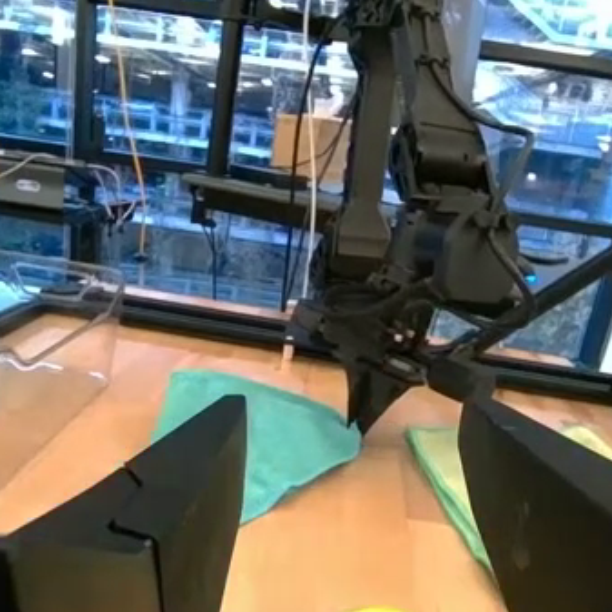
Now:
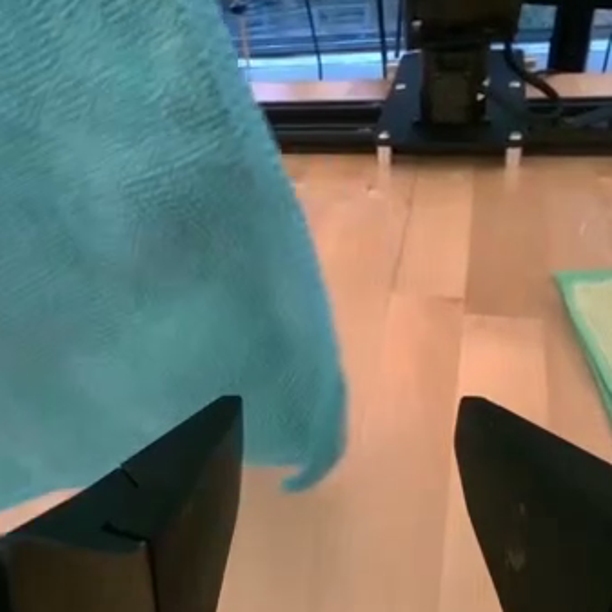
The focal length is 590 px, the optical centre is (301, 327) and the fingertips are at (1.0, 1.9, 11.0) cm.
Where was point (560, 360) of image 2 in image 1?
[410, 475]
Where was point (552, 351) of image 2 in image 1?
[405, 472]
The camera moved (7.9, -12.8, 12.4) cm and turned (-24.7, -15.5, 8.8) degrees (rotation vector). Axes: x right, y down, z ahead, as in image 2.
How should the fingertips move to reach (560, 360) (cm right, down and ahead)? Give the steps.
In image 1: (410, 475)
Lens distortion: small
With the camera's turn undone = (410, 475) rotated by (24.7, 15.5, -8.8) degrees = (592, 184)
Parallax in y = 184 - 360 = -176 px
Pixels from centre = 184 - 327 = -143 px
Depth = (focal length · move down - pixels from centre · move ahead) / parallax = (590 · (-12.8) - (-143) · 12.4) / (-176) = (-7552 - (-1773.2)) / (-176) = -5778.8 / (-176) = 32.8 cm
Right of the camera = (x - centre x) · depth / focal length = (560 - 301) · 32.8 / 590 = 14.4 cm
Down from the camera = (y - centre y) · depth / focal length = (360 - 327) · 32.8 / 590 = 1.8 cm
From the fingertips = (right, down, depth) - fingertips = (14.4, 1.8, 32.8) - (1.0, 1.9, 11.0) = (13.4, -0.1, 21.8) cm
Between the fingers? no
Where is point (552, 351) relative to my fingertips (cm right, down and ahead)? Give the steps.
In image 1: (405, 472)
Lens distortion: small
With the camera's turn undone = (405, 472) rotated by (24.7, 15.5, -8.8) degrees = (586, 181)
Parallax in y = 181 - 351 = -170 px
Pixels from centre = 181 - 327 = -146 px
Depth = (focal length · move down - pixels from centre · move ahead) / parallax = (590 · (-12.8) - (-146) · 12.4) / (-170) = (-7552 - (-1810.4)) / (-170) = -5741.6 / (-170) = 33.8 cm
Right of the camera = (x - centre x) · depth / focal length = (552 - 301) · 33.8 / 590 = 14.4 cm
Down from the camera = (y - centre y) · depth / focal length = (351 - 327) · 33.8 / 590 = 1.4 cm
From the fingertips = (right, down, depth) - fingertips = (14.4, 1.4, 33.8) - (1.0, 1.9, 11.0) = (13.4, -0.5, 22.8) cm
Between the fingers? no
